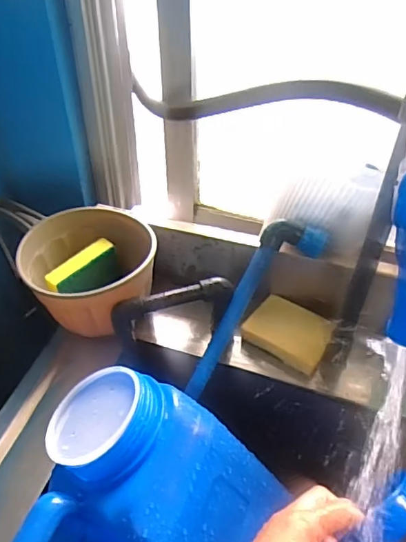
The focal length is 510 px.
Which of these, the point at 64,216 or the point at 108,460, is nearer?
the point at 108,460

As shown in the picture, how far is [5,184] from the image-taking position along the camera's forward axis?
0.725 metres

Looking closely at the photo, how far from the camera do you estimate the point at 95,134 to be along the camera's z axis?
0.694m

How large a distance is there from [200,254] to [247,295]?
0.102m

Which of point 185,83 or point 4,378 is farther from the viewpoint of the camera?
point 4,378

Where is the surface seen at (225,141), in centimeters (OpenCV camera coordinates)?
(3.2, -19.2, 76.9)

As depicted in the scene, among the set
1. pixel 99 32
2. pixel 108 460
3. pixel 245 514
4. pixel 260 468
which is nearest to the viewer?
pixel 108 460

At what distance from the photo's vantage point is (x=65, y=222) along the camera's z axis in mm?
697

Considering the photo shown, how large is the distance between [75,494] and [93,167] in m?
0.442

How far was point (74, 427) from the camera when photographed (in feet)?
1.632

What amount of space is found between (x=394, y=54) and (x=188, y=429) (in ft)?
1.580

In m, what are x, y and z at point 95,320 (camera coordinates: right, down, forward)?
(-0.137, 0.064, 0.633)

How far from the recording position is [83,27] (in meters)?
0.601

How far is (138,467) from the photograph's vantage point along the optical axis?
17.51 inches

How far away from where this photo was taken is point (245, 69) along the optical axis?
678 millimetres

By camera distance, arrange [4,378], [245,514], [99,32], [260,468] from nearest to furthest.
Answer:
[245,514] → [260,468] → [99,32] → [4,378]

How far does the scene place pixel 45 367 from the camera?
641mm

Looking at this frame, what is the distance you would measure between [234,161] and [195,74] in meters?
0.152

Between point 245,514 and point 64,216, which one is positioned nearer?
point 245,514

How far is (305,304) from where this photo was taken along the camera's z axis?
687 mm

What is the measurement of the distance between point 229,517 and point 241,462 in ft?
0.182

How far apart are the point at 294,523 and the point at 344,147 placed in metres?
0.549

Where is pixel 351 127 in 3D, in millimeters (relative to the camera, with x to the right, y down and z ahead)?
(206, -199, 739)
